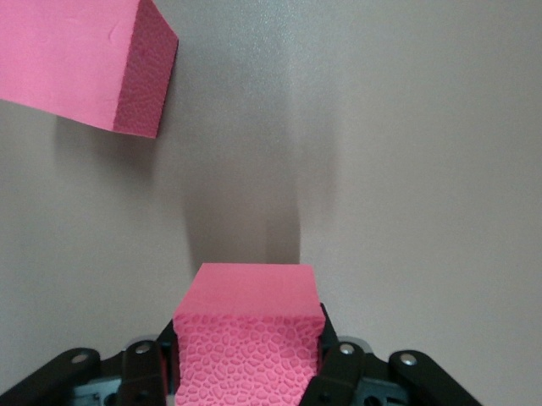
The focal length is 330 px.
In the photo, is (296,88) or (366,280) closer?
(296,88)

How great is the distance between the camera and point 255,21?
18.6cm

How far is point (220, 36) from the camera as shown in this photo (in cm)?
18.7

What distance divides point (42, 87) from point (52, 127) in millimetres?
69

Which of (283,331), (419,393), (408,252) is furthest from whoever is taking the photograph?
(408,252)

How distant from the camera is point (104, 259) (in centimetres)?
20.3

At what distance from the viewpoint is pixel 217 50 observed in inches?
7.39

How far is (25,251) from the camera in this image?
0.200 metres

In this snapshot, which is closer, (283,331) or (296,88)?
(283,331)

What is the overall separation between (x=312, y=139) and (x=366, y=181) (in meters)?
0.042

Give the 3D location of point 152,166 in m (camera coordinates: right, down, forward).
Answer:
(-0.073, -0.024, 0.196)

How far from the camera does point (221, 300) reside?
133 mm

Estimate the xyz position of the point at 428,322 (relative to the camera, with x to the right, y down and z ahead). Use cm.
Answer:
(10.4, 7.8, 21.9)

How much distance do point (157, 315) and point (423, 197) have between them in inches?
7.31

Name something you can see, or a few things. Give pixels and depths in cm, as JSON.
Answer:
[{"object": "red block", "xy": [248, 339], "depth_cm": 12.2}]

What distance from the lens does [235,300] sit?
0.133 meters

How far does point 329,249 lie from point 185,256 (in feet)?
0.299

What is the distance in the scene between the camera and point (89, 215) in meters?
0.199
